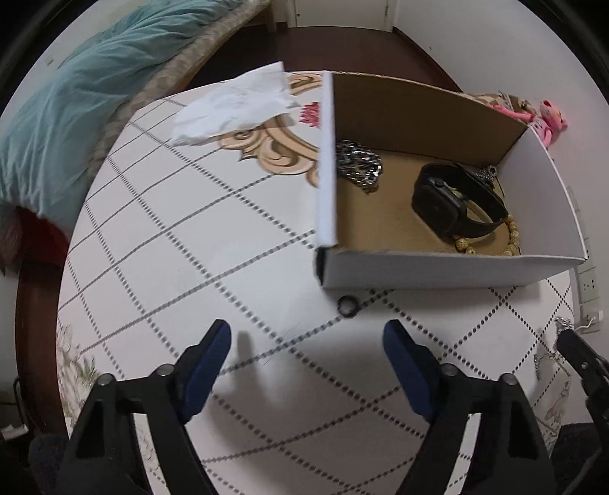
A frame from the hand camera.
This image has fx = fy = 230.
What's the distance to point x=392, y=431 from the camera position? 4.3 inches
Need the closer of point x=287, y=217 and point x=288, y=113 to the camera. Point x=287, y=217
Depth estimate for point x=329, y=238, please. 3.0 inches
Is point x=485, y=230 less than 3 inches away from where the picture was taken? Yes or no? No
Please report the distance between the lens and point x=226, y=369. 5.0 inches
